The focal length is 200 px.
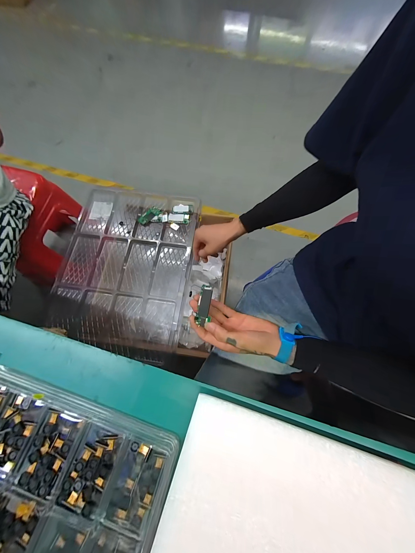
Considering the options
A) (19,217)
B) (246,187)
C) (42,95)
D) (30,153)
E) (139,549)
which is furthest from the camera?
(42,95)

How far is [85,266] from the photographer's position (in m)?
0.641

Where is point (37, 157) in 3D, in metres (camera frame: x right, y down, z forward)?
(-1.132, -0.795, 1.343)

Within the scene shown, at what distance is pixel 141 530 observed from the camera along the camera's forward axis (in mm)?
161

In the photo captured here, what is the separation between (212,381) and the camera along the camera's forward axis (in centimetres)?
35.7

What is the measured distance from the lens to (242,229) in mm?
460

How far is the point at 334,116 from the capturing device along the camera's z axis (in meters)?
0.251

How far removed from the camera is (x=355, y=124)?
0.223 m

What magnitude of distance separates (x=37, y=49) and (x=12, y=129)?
2.251 feet

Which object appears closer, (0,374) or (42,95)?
(0,374)

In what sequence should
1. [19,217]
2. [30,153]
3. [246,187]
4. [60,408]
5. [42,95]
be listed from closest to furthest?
[60,408] → [19,217] → [246,187] → [30,153] → [42,95]

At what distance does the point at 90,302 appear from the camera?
58.9cm

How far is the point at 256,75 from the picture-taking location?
1.402m

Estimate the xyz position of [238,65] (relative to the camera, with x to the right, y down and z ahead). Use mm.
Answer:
(210, -1441, 1372)

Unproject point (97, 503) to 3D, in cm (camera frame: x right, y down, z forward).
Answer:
(-9.1, 18.7, 16.6)

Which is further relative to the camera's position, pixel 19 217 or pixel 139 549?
pixel 19 217

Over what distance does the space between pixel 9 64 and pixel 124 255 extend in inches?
80.05

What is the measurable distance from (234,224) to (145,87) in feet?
5.885

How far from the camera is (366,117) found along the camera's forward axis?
0.668ft

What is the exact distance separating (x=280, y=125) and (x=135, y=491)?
1948 millimetres

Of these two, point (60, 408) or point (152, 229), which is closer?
point (60, 408)

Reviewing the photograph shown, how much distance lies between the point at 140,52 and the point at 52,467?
2216 millimetres

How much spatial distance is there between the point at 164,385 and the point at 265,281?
0.303 m
